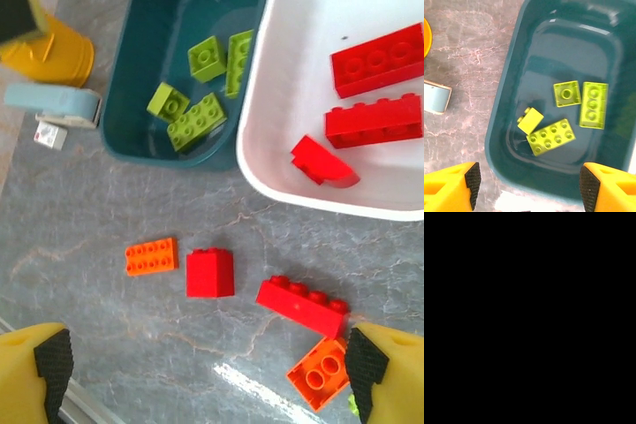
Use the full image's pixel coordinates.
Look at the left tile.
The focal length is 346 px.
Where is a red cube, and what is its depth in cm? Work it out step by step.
Position in the image: (210, 272)
Endpoints: (210, 247), (210, 297)
Size in the image = 297 - 247 = 50 px
True size ~ 4.3 cm
Distance from the camera = focal length * true size / size in the image = 346 * 4.3 / 50 = 29.8 cm
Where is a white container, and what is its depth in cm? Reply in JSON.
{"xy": [274, 176], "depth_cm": 27.9}
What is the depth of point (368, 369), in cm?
8.2
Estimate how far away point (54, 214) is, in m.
0.481
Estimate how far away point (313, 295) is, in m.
0.252
